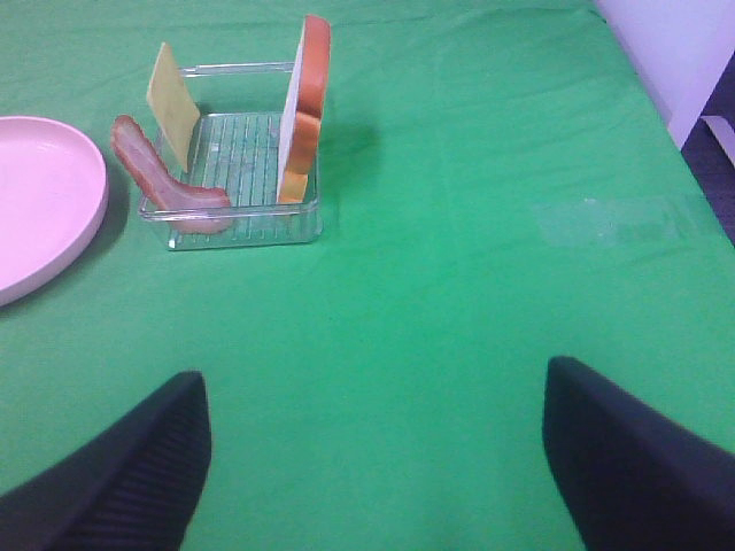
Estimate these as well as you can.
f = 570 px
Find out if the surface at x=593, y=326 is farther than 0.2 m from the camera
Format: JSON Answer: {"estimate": true}
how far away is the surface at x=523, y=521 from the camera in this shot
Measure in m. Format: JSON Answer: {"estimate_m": 0.328}
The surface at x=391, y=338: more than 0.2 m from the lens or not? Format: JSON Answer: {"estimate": true}
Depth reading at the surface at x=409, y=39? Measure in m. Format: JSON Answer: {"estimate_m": 0.645}
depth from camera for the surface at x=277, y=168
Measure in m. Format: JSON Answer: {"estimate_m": 0.515}
